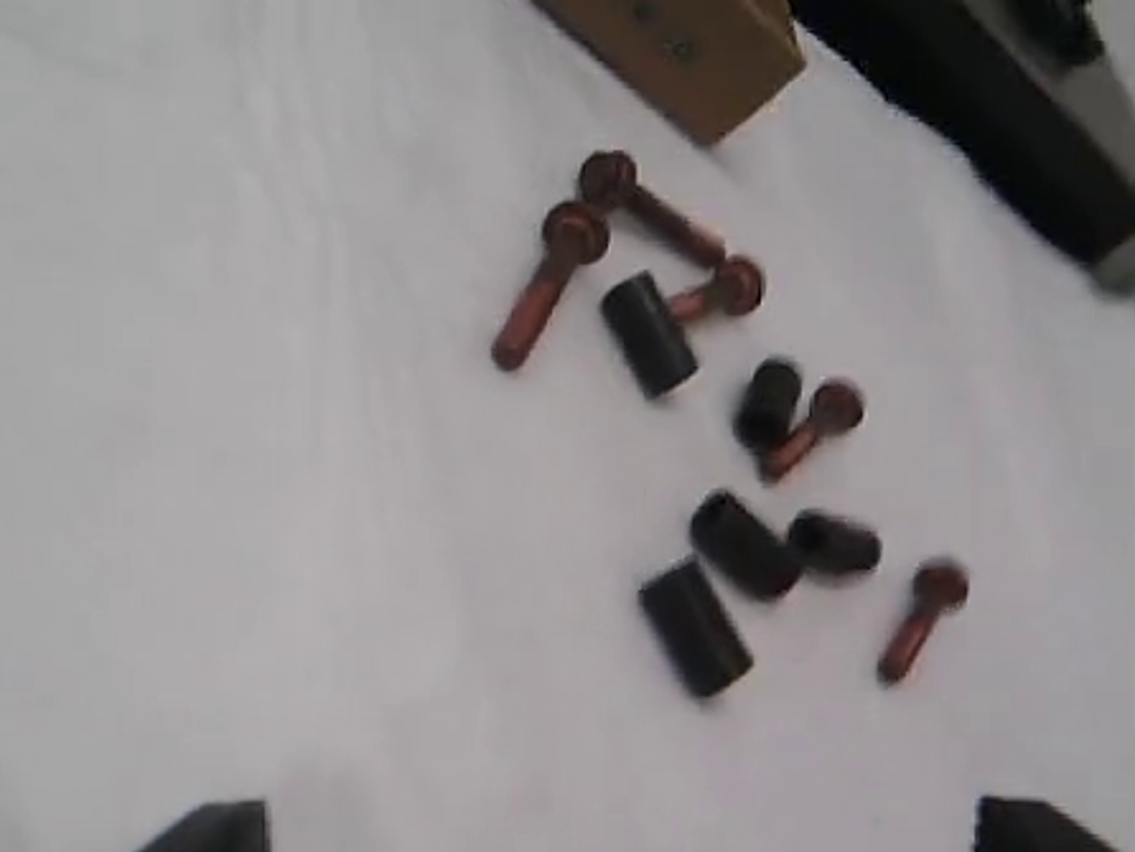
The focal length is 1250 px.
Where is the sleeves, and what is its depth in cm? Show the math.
Location: (652, 339)
Edges: (619, 282), (677, 387)
Size in the image = sqrt((677 - 619)**2 + (387 - 282)**2) = 120 px
Real size ~ 3.7 cm
Depth = focal length * real size / size in the image = 1250 * 3.7 / 120 = 38.5 cm
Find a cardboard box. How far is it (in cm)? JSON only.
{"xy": [685, 47], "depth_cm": 45.6}
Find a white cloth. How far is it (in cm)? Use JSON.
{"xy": [97, 509], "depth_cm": 22.8}
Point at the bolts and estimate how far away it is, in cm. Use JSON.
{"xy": [533, 303], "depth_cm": 35.0}
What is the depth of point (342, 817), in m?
0.235
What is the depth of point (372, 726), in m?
0.250
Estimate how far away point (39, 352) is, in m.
0.235
